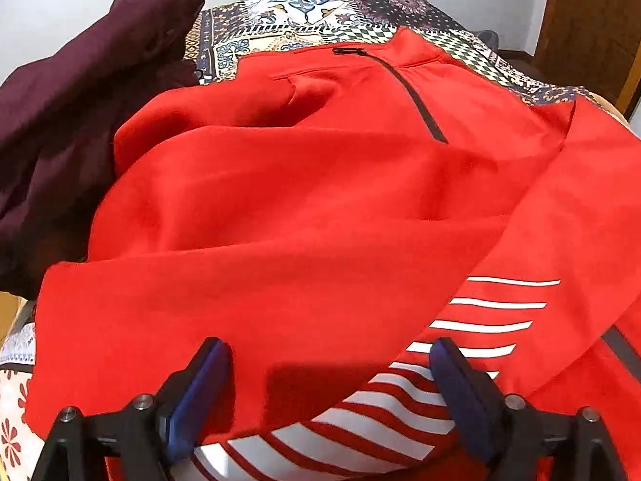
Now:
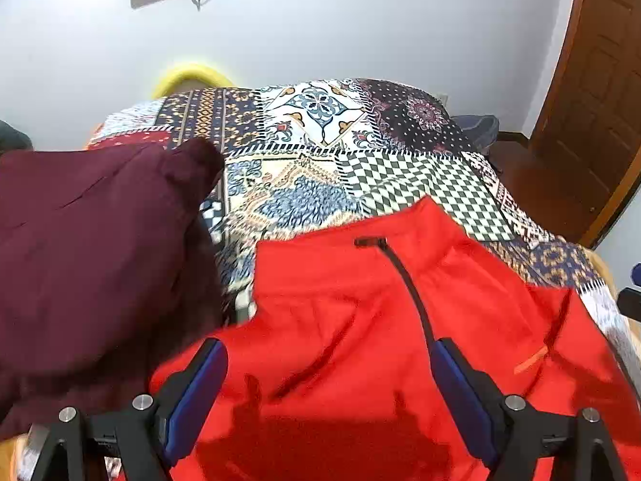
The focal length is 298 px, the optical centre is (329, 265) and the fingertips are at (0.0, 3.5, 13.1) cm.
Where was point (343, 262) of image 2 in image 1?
[322, 58]
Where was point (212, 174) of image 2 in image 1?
[191, 2]
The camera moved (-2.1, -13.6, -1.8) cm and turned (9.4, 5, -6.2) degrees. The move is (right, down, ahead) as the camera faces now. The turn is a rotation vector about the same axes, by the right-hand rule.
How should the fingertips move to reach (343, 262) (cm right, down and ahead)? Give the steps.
Same point in image 1: (322, 58)
Lens distortion: too large to triangulate
Depth ≈ 25.0 cm
Right of the camera = (x − centre x) × depth ÷ focal length = (343 − 329) × 25.0 ÷ 298 = 1.2 cm
Down from the camera = (y − centre y) × depth ÷ focal length = (262 − 265) × 25.0 ÷ 298 = -0.3 cm
Offset = (right, down, depth) − fingertips = (1.2, -0.3, 25.0) − (0.0, 3.5, 13.1) = (1.2, -3.8, 11.9) cm
Between the fingers? no
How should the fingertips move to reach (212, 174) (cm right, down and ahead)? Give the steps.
Same point in image 1: (191, 2)
Lens distortion: too large to triangulate
Depth ≈ 19.7 cm
Right of the camera ≈ -8.5 cm
Down from the camera ≈ -6.7 cm
Offset = (right, down, depth) − fingertips = (-8.5, -6.7, 19.7) − (0.0, 3.5, 13.1) = (-8.5, -10.2, 6.6) cm
Between the fingers? no
